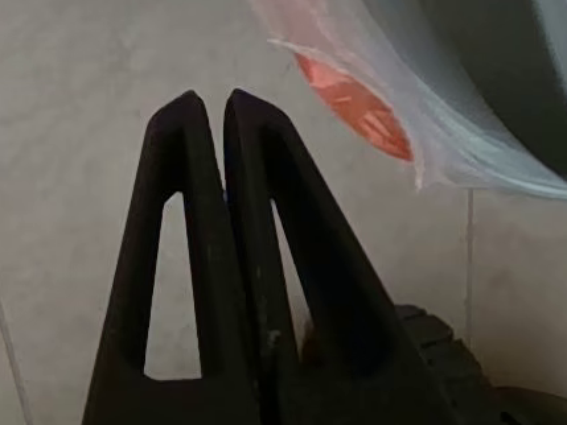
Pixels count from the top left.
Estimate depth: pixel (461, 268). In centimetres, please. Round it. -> About 61 centimetres.
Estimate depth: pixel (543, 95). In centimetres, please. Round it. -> About 14 centimetres.
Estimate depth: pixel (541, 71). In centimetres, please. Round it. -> About 13 centimetres.
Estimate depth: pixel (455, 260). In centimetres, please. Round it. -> About 61 centimetres.
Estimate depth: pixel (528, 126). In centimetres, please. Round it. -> About 15 centimetres.
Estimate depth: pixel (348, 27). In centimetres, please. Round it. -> About 15 centimetres.
